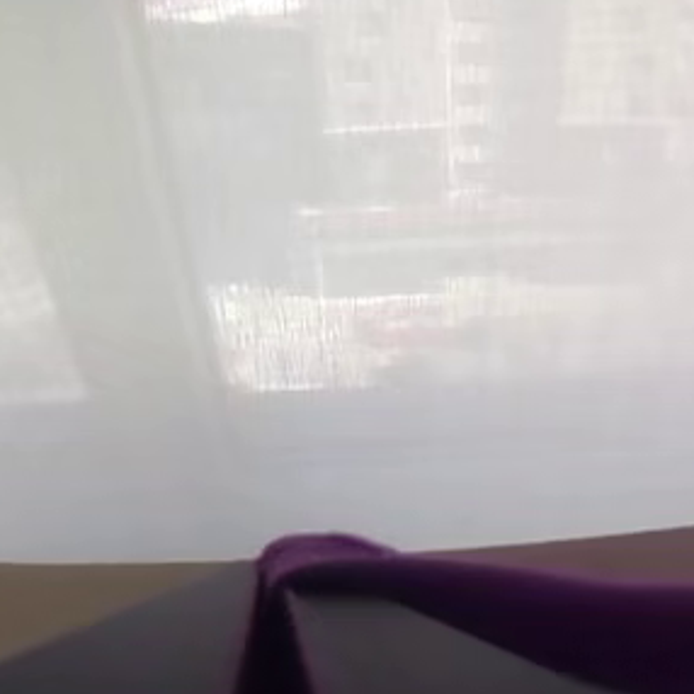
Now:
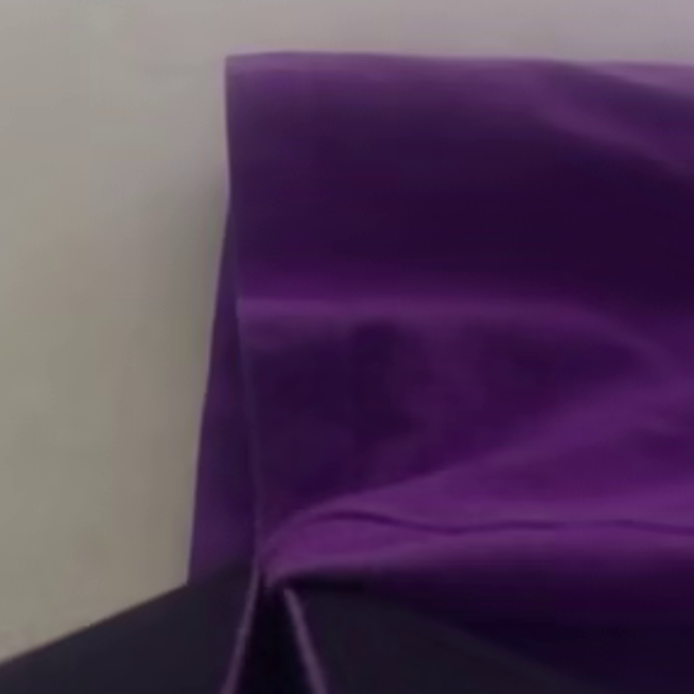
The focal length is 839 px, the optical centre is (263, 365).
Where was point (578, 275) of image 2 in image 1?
out of view
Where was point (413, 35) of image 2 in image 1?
out of view
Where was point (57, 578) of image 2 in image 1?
out of view
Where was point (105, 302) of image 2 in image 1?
out of view
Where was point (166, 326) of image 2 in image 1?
out of view
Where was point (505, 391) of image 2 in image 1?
out of view
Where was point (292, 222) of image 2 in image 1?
out of view
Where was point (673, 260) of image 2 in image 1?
out of view
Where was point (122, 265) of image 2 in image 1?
out of view
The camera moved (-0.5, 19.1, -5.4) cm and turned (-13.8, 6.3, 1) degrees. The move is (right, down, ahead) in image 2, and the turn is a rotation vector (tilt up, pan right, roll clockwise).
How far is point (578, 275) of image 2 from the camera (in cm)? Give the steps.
In image 1: out of view, so can't triangulate
Estimated depth: about 15.0 cm
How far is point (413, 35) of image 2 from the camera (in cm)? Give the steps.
In image 1: out of view, so can't triangulate
Estimated depth: about 20.7 cm
